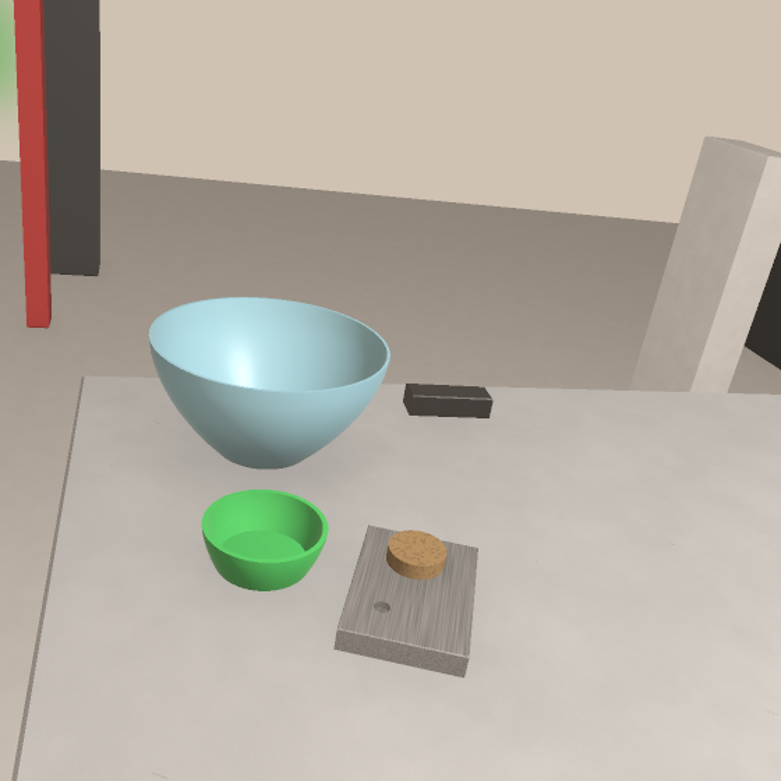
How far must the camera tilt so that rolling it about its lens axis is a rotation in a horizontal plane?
65 deg
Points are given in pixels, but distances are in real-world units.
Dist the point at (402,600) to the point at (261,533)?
87 millimeters
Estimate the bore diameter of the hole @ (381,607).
8 millimeters
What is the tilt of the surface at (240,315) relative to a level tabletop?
76 deg
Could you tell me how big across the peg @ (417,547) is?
29 millimeters
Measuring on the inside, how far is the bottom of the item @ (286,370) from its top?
61 millimeters
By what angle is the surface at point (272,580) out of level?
70 deg
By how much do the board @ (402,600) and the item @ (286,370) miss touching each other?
58 millimeters
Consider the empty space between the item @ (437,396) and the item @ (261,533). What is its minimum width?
162 millimeters
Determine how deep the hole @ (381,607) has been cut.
3 millimeters
